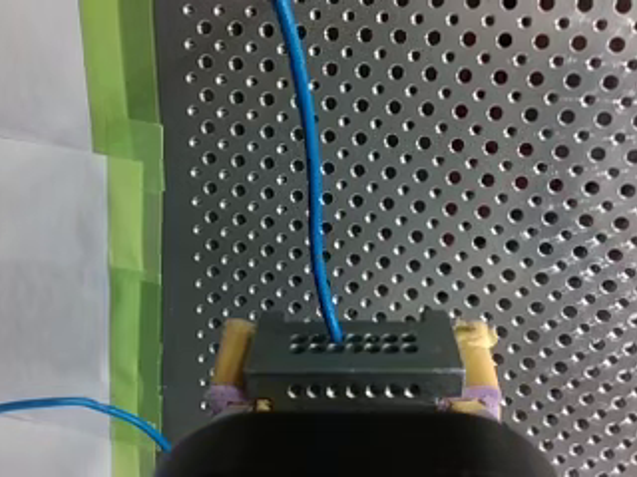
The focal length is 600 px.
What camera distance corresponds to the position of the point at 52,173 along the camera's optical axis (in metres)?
0.44

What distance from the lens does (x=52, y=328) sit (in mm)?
481

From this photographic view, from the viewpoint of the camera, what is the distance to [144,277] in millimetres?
441

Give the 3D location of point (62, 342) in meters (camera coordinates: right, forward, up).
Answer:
(-0.200, 0.481, -0.082)

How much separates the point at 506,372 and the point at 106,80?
328mm

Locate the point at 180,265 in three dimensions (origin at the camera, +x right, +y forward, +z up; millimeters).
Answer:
(-98, 431, -19)

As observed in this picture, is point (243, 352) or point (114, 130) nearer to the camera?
point (243, 352)

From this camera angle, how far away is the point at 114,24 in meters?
0.39

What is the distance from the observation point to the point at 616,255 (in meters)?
0.36

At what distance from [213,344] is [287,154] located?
0.511 ft

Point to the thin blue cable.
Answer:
[313,179]

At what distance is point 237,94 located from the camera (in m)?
0.39

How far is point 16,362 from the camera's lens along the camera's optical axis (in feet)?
1.65

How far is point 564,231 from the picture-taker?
14.32 inches

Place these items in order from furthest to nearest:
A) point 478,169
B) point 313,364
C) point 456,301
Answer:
point 456,301 → point 478,169 → point 313,364

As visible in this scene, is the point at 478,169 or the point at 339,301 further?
the point at 339,301

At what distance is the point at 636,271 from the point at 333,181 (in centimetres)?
19.5

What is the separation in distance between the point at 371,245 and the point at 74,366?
0.26 meters
